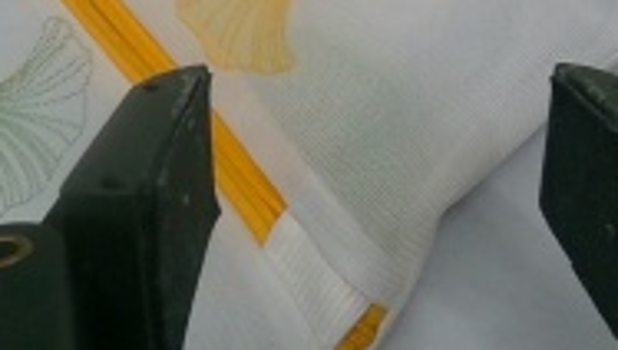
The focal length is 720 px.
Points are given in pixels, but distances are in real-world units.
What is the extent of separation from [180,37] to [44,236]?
104 millimetres

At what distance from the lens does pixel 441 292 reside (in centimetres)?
14.0

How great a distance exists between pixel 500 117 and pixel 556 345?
45mm

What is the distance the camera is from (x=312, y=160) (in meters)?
0.153

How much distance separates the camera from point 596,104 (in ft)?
0.287

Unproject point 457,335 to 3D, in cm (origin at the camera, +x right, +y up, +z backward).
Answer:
(2.8, -3.0, -13.7)

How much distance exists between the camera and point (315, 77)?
158 millimetres

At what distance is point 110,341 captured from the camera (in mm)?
77

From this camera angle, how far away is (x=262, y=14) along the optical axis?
166mm

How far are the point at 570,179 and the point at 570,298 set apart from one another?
0.048m

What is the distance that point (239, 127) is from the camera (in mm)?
159

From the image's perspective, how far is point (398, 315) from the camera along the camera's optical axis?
0.461 feet

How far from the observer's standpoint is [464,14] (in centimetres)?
15.4

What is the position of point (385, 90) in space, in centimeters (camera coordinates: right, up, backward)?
(1.6, 1.8, -15.3)

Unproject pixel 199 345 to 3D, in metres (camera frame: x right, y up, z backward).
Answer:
(-0.021, -0.033, -0.148)

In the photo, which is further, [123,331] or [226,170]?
[226,170]

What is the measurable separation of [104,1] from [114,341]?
121 mm

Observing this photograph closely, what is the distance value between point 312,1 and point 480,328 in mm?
80

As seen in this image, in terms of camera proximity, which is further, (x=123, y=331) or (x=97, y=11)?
(x=97, y=11)

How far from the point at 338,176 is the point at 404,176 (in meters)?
0.014
